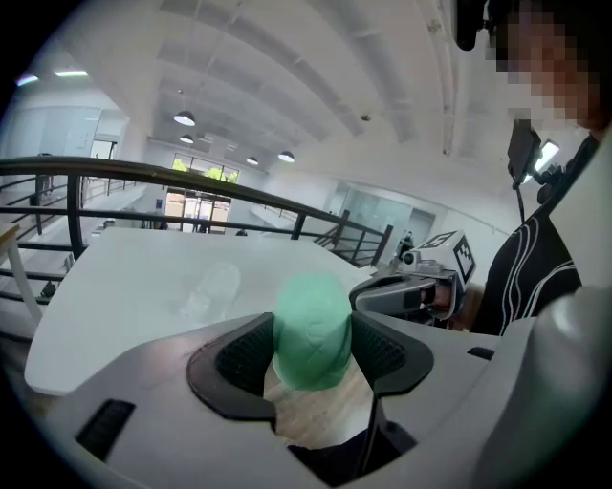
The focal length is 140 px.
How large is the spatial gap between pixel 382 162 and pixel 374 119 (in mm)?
1271

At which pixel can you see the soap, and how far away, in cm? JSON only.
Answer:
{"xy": [312, 329], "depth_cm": 8.4}

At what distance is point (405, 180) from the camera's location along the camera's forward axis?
10.882 feet

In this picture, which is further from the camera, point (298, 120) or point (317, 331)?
point (298, 120)

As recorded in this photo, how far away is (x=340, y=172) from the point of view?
467.2cm

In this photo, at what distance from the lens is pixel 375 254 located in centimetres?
380.7

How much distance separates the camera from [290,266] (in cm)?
66.5

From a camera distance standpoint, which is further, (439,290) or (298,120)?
(298,120)

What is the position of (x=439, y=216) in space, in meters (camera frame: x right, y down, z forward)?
(4.831, -1.013, 4.228)

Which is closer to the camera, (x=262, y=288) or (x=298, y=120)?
(x=262, y=288)

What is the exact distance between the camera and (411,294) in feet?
0.50

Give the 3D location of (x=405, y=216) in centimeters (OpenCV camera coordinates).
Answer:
(380.0, -107.1, 499.3)

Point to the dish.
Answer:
(206, 288)

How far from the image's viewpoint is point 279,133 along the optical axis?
505.8 cm

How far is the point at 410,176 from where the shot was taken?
10.551 ft

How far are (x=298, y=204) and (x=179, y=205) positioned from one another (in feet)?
26.52

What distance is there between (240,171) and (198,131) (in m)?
2.88

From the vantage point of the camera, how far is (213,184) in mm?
665

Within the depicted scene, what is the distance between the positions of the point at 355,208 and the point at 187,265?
6710 millimetres
